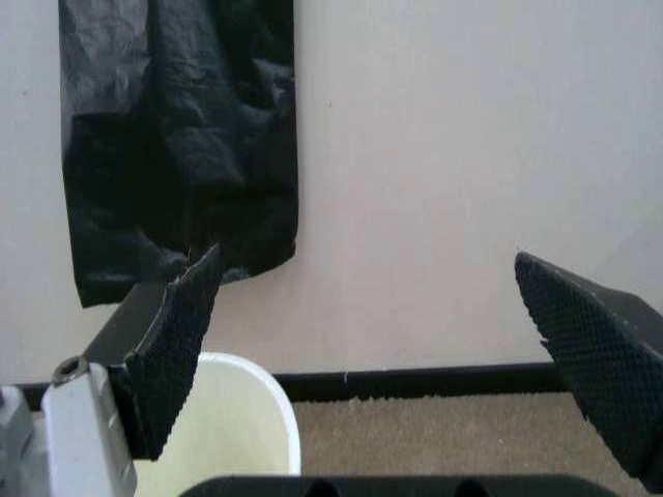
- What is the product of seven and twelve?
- The product of seven and twelve is eighty-four.
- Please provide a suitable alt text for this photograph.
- An open gripper with dark, textured pads faces a pale wall with black plastic sheeting hanging on it.
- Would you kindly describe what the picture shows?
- The picture shows two dark gripper jaws in front of a pale wall, with a black plastic sheet at the upper left, a round whitish object at the lower left, and a dark strip running along the base of the wall above a brownish floor.
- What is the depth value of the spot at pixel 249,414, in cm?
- 38.0 centimetres.
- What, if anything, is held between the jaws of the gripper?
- Nothing is being held.
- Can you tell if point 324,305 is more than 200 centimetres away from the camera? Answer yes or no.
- No.
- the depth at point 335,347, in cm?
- 66.3 centimetres.
